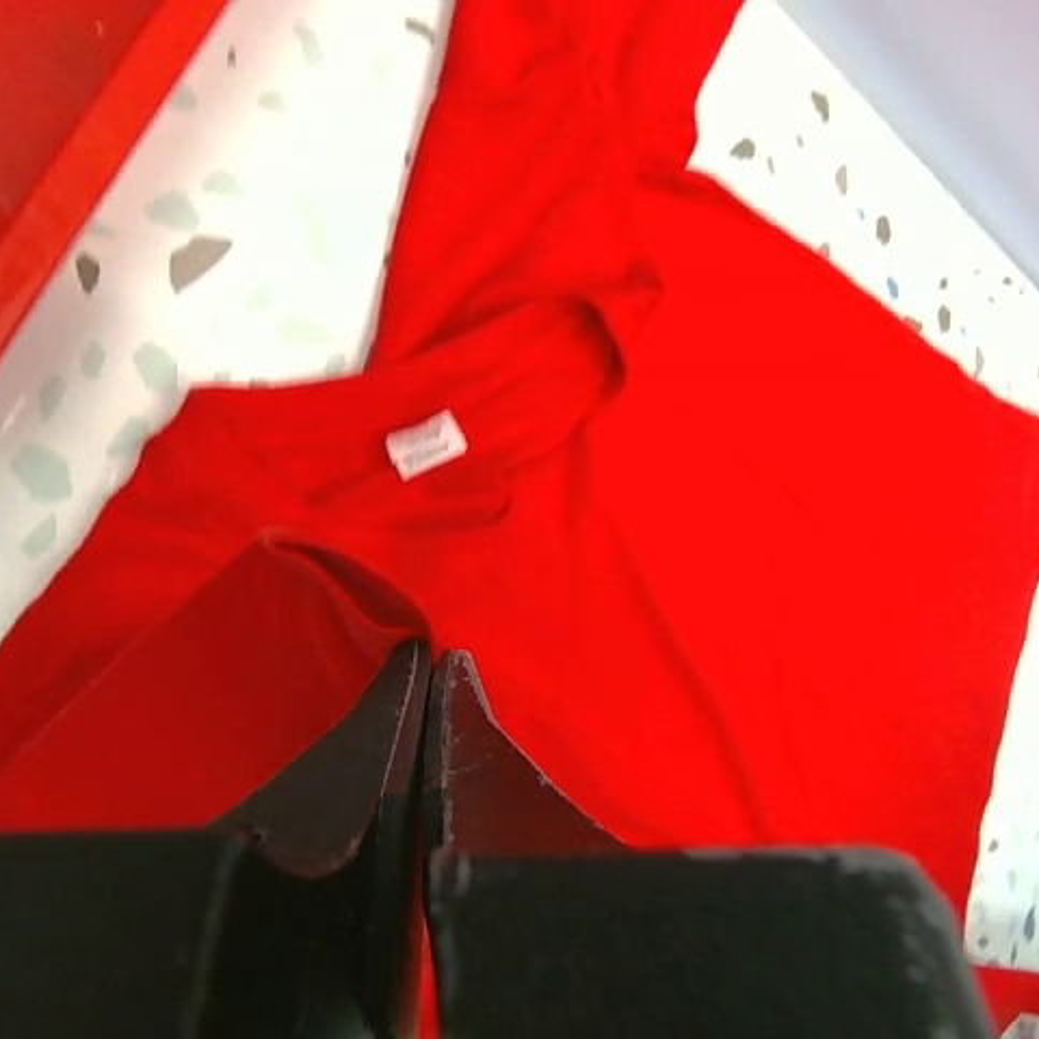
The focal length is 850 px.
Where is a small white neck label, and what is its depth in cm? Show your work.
Location: (433, 442)
Opposite edges: (391, 460), (460, 430)
Size in pixels = √((460 − 391)² + (460 − 430)²) = 75 px
Real size ≈ 3.0 cm
Distance from the camera = focal length × real size / size in pixels = 850 × 3.0 / 75 = 34.0 cm
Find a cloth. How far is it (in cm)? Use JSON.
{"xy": [732, 542], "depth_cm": 40.8}
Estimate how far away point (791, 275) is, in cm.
42.9
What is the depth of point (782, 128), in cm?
43.3
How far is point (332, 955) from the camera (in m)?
0.050
